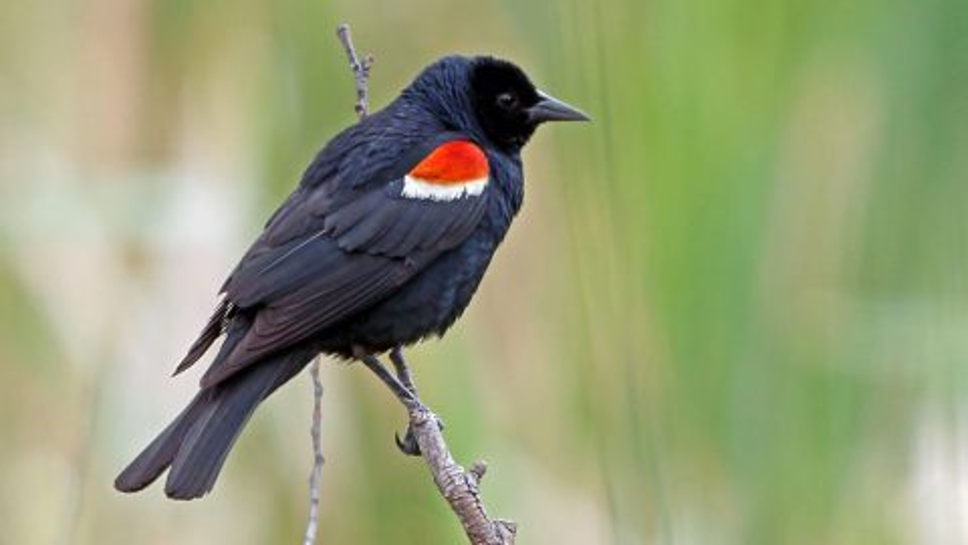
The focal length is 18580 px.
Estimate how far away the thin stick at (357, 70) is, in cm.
617.4
